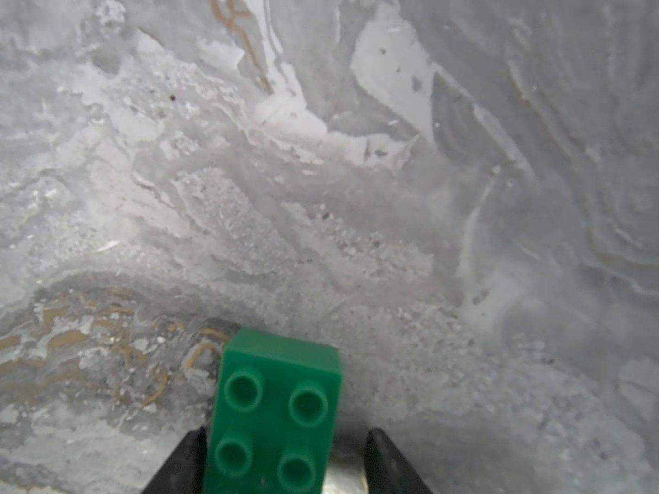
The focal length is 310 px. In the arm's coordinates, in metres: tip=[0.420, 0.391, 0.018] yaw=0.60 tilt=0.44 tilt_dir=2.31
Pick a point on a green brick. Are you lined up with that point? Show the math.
Green brick: at (275, 384)
Going straight down, the gripper lands at: (289, 450)
Error right in the image ≈ -0.002 m
Error up in the image ≈ 0.025 m
Image right, in the arm's axes = (cos(yaw), sin(yaw)) = (cos(0.60), sin(0.60)) = (0.825, 0.565)
Image up, in the arm's axes = (-sin(yaw), cos(yaw)) = (-0.565, 0.825)
Move = error right × image right + error up × image up = -0.002 × (0.825, 0.565) + 0.025 × (-0.565, 0.825) = (-0.016, 0.019) m
Target = tip + move = (0.420, 0.391) + (-0.016, 0.019) = (0.404, 0.410) m
Distance to move = √((-0.016)² + 0.019²) = 0.025 m
Lined up (within 0.02 m)? 0.025 ≥ 0.02, so no
